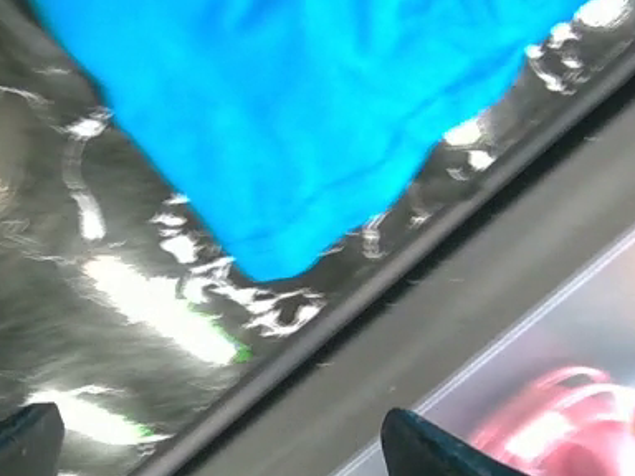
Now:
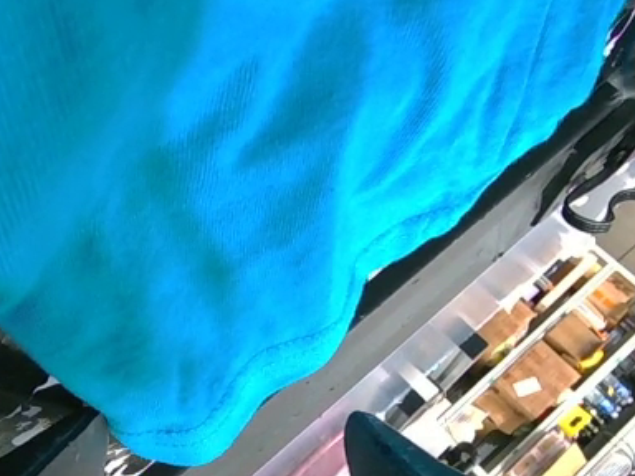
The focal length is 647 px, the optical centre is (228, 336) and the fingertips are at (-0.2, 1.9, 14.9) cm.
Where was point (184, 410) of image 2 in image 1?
[262, 216]
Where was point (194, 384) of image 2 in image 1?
[268, 198]
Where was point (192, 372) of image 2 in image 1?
[264, 188]
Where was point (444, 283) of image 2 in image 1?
[606, 194]
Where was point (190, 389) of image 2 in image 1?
[263, 198]
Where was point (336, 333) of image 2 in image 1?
[384, 173]
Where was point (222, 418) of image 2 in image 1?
[298, 232]
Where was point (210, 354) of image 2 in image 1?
[274, 175]
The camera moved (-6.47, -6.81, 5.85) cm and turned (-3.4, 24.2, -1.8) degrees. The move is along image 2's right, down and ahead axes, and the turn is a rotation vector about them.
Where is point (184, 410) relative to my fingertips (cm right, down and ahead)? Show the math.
Match in image 1: (262, 216)
Lens distortion: small
Without the rotation = (262, 216) rotated by (3.4, -24.2, 1.8) degrees = (-19, 162)
Disparity in y = 162 − 410 = -248 px
Pixels from centre = 162 − 336 = -174 px
Depth = (focal length × move down − pixels from centre × move ahead) ÷ disparity = (647 × (-6.81) − (-174) × 5.85) ÷ (-248) = (-4406.07 − (-1017.9)) ÷ (-248) = -3388.17 ÷ (-248) = 13.7 cm
Right of the camera = (x − centre x) × depth ÷ focal length = (184 − 228) × 13.7 ÷ 647 = -0.9 cm
Down from the camera = (y − centre y) × depth ÷ focal length = (410 − 336) × 13.7 ÷ 647 = 1.6 cm
Offset = (right, down, depth) − fingertips = (-0.9, 1.6, 13.7) − (-0.2, 1.9, 14.9) = (-0.7, -0.3, -1.2) cm
If I closed now, would that point be between the fingertips? maybe
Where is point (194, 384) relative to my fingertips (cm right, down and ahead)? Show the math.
Match in image 1: (268, 198)
Lens distortion: small
Without the rotation = (268, 198) rotated by (3.4, -24.2, 1.8) degrees = (-12, 143)
Disparity in y = 143 − 384 = -241 px
Pixels from centre = 143 − 336 = -193 px
Depth = (focal length × move down − pixels from centre × move ahead) ÷ disparity = (647 × (-6.81) − (-193) × 5.85) ÷ (-241) = (-4406.07 − (-1129.05)) ÷ (-241) = -3277.02 ÷ (-241) = 13.6 cm
Right of the camera = (x − centre x) × depth ÷ focal length = (194 − 228) × 13.6 ÷ 647 = -0.7 cm
Down from the camera = (y − centre y) × depth ÷ focal length = (384 − 336) × 13.6 ÷ 647 = 1.0 cm
Offset = (right, down, depth) − fingertips = (-0.7, 1.0, 13.6) − (-0.2, 1.9, 14.9) = (-0.5, -0.9, -1.3) cm
If I closed now, would that point be between the fingertips? maybe
